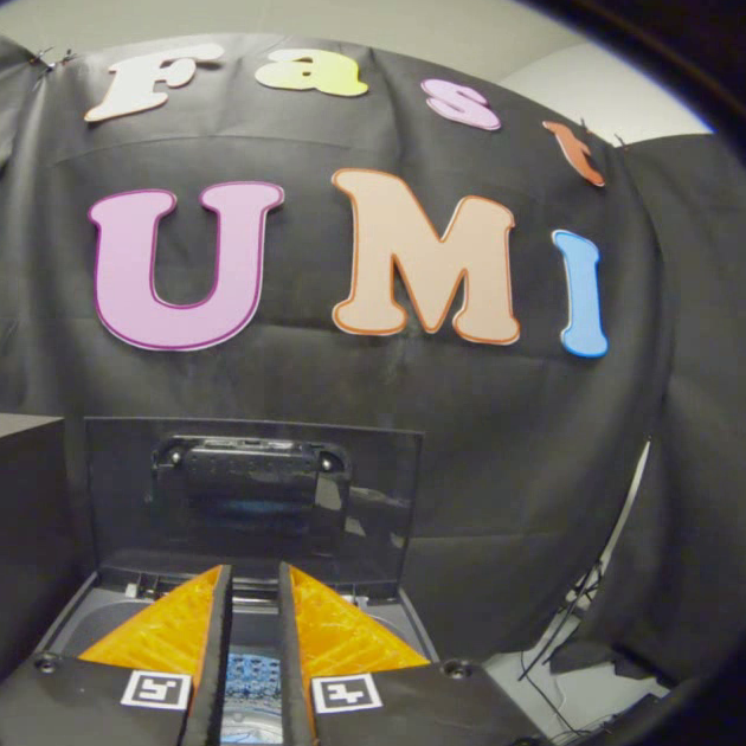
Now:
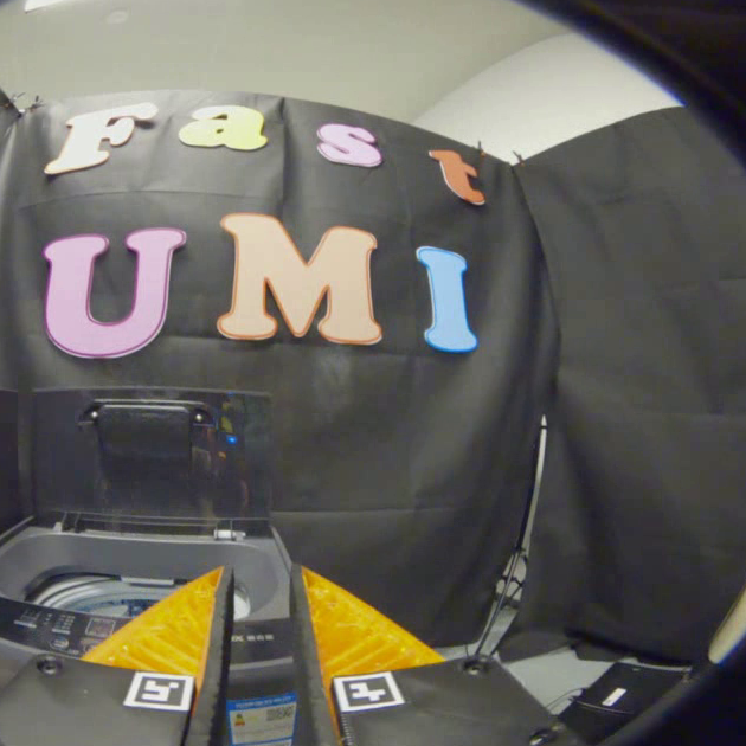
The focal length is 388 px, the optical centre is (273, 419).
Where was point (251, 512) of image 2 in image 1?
[379, 573]
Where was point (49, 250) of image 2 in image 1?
[97, 210]
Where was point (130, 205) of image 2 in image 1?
[204, 153]
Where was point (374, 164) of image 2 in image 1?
[494, 127]
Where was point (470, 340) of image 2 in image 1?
[602, 344]
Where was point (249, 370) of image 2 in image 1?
[367, 373]
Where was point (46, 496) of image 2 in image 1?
[114, 551]
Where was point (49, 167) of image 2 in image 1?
[90, 114]
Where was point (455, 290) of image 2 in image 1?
[590, 284]
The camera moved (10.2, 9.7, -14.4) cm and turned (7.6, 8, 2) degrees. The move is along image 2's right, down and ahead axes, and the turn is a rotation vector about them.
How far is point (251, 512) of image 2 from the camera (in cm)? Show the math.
In image 1: (379, 573)
Lens distortion: too large to triangulate
Depth by eye ≈ 51.5 cm
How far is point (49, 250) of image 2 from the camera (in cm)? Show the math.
In image 1: (97, 210)
Lens distortion: too large to triangulate
Depth by eye ≈ 64.6 cm
